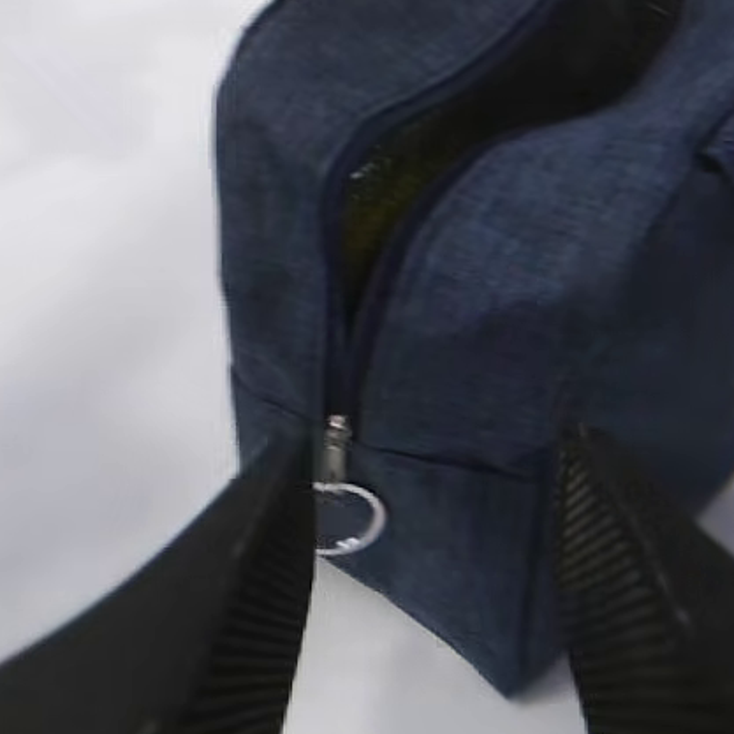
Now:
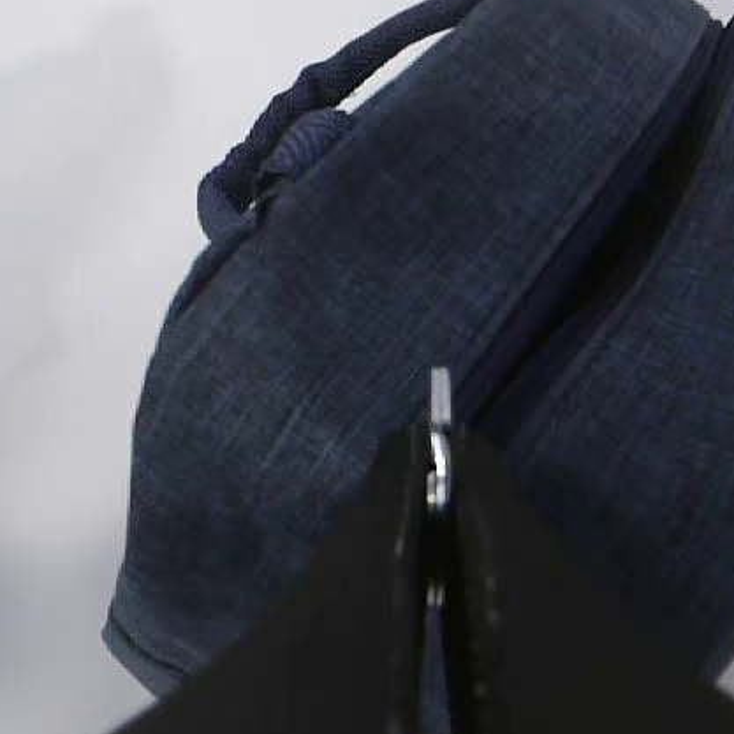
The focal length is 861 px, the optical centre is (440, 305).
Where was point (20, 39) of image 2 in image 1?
[183, 116]
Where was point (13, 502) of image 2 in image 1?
[153, 414]
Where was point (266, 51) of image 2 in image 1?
hidden
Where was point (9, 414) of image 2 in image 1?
[155, 353]
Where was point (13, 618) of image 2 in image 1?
[146, 499]
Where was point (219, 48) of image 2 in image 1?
hidden
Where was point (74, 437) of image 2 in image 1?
[209, 371]
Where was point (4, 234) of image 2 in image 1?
[160, 235]
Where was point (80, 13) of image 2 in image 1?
hidden
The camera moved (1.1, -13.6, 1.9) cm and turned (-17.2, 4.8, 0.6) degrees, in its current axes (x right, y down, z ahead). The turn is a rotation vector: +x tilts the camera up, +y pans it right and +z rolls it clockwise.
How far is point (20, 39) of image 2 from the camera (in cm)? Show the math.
Match in image 1: (183, 116)
Lens distortion: small
Without the rotation = (183, 116) rotated by (17.2, -4.8, -0.6) degrees = (60, -192)
Shift in y = -192 - 39 = -231 px
Pixels from centre = -192 - 305 = -497 px
Depth = (focal length × move down - pixels from centre × move ahead) / shift = (861 × (-13.6) - (-497) × 1.9) / (-231) = (-11709.6 - (-944.3)) / (-231) = -10765.3 / (-231) = 46.6 cm
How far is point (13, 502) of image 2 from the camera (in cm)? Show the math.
Match in image 1: (153, 414)
Lens distortion: small
Without the rotation = (153, 414) rotated by (17.2, -4.8, -0.6) degrees = (67, 156)
Shift in y = 156 - 502 = -346 px
Pixels from centre = 156 - 305 = -149 px
Depth = (focal length × move down - pixels from centre × move ahead) / shift = (861 × (-13.6) - (-149) × 1.9) / (-346) = (-11709.6 - (-283.1)) / (-346) = -11426.5 / (-346) = 33.0 cm
